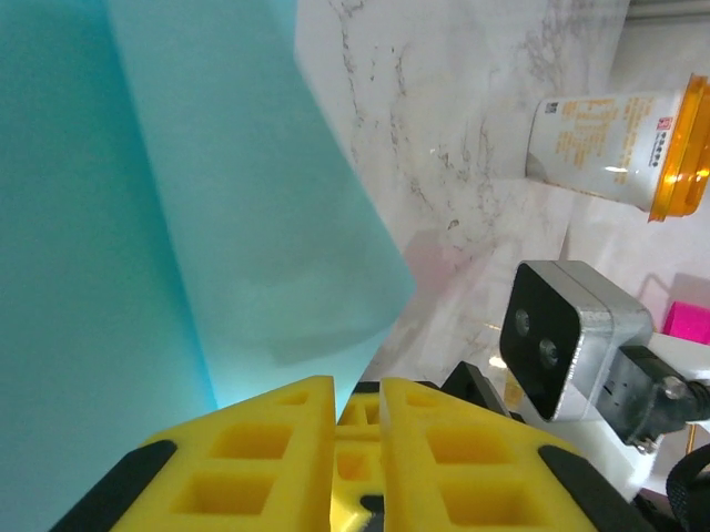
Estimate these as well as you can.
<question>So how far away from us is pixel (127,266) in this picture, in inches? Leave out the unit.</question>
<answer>3.7</answer>
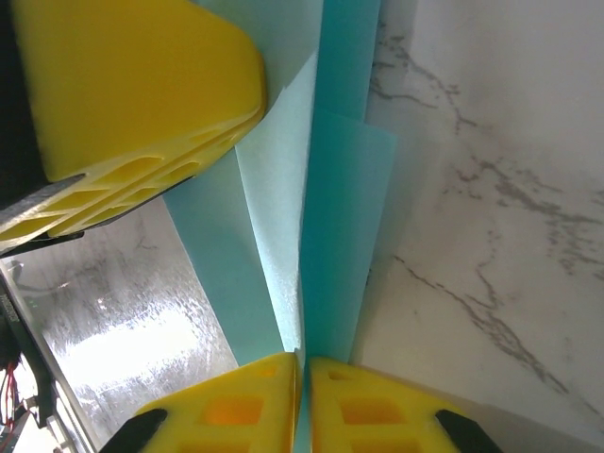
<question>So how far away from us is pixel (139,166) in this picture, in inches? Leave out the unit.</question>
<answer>2.7</answer>
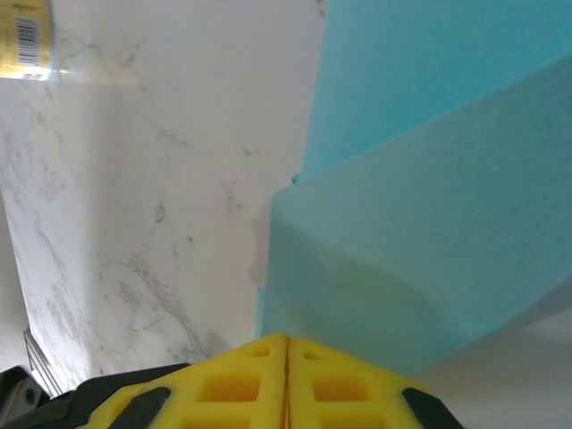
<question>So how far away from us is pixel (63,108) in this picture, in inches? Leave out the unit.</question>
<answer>9.3</answer>
